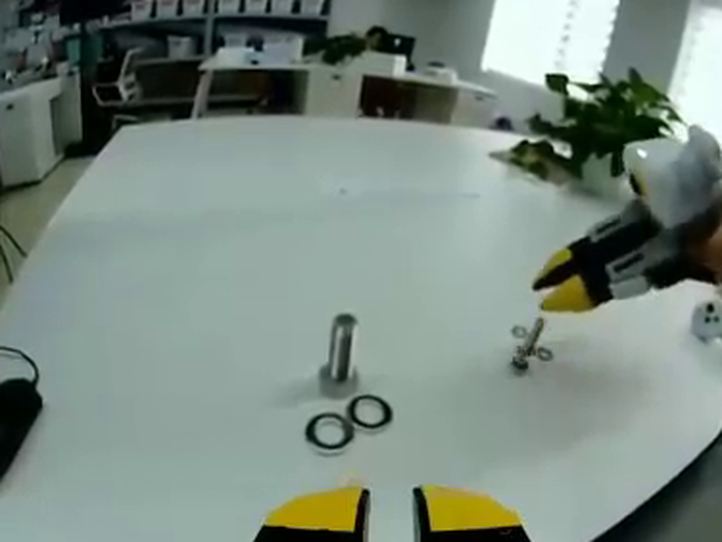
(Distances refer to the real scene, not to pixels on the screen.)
(1) Between point 536,512 and point 285,373, how far is it?
Solution: 8.9 inches
(2) How far off is point 642,210 from whoever took this picture?
Solution: 11.0 inches
(3) How far from the camera would you say point 285,373 is?
Solution: 12.8 inches
(4) How far are point 642,210 and point 484,170 from each other?
Solution: 25.7 inches
(5) What is the direct line distance between point 655,204 and point 617,516?
Solution: 9.4 inches
(6) Would you say point 279,31 or point 655,204 is farther from the camera?
Solution: Point 279,31
(7) What is the depth value of point 484,170?
Solution: 35.6 inches
